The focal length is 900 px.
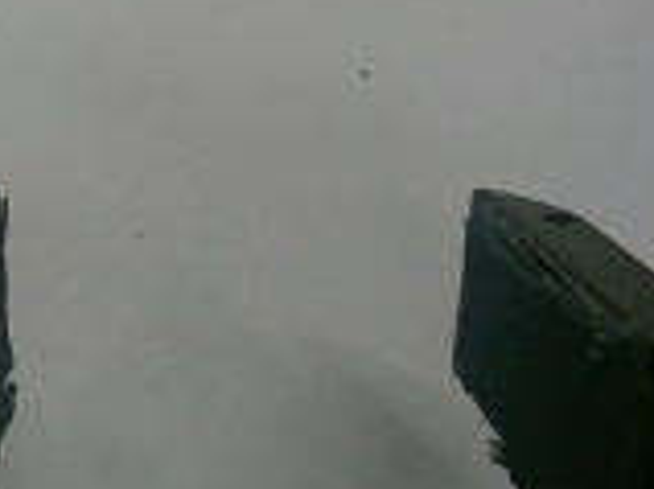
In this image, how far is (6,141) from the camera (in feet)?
0.463

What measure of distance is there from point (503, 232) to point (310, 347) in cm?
4.4

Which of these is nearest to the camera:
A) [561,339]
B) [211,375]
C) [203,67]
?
[561,339]

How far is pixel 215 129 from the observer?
148mm

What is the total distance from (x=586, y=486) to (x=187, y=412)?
0.057 metres

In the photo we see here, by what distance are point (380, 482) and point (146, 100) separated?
0.240 ft

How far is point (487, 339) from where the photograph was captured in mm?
96

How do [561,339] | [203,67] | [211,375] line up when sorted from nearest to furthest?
[561,339] < [211,375] < [203,67]

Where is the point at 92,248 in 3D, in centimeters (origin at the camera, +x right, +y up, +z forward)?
(-3.6, -0.1, 13.3)

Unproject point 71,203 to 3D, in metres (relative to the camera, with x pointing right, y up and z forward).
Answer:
(-0.040, 0.006, 0.137)

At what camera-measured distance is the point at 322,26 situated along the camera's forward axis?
16.4cm

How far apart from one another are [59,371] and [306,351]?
0.035m

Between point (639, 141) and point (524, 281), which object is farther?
point (639, 141)

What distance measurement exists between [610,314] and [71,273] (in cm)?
8.0

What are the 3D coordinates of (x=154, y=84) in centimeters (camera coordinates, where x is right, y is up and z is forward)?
(-3.0, 2.8, 15.2)

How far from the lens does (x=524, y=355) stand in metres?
0.088

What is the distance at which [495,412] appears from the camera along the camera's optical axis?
0.096 m

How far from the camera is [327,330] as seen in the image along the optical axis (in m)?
0.131

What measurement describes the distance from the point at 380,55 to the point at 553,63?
30 millimetres

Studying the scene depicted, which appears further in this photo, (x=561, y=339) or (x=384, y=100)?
(x=384, y=100)

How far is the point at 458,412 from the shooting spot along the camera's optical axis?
0.417 ft

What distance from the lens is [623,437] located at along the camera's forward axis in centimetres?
7.5

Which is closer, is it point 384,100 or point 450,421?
point 450,421
